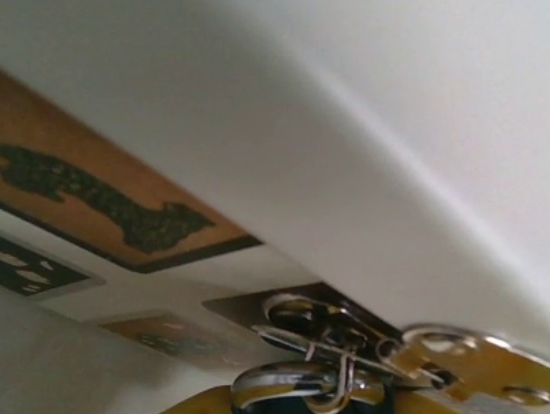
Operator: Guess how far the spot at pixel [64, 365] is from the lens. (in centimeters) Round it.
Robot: 10 centimeters from the camera.
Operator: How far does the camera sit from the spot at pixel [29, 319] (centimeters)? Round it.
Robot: Roughly 10 centimeters from the viewpoint.
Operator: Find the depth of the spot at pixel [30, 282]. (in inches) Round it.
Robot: About 3 inches from the camera.
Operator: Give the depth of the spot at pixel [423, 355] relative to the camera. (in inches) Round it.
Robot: It's 2 inches away.
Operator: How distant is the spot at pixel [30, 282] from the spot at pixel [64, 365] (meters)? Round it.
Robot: Roughly 0.02 meters.
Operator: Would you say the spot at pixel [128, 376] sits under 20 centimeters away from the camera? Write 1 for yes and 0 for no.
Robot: 1
